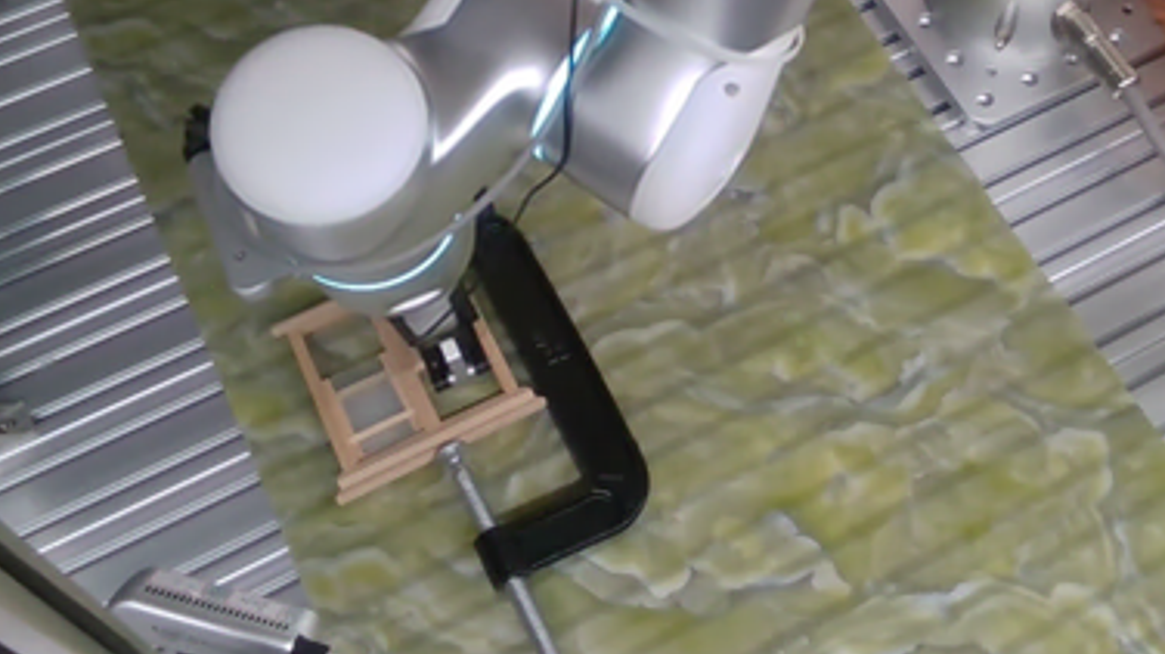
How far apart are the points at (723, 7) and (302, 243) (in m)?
0.222
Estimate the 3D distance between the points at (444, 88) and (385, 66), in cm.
3.9
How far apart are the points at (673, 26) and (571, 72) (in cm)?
5.7
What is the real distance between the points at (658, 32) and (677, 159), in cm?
6.0
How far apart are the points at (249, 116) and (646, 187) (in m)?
0.182
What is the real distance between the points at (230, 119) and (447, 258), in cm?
18.9
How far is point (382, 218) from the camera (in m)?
0.653
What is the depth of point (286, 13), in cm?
61.6
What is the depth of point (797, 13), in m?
0.654
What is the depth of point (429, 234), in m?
0.717
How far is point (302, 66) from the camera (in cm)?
60.6
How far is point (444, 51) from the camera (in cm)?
65.4
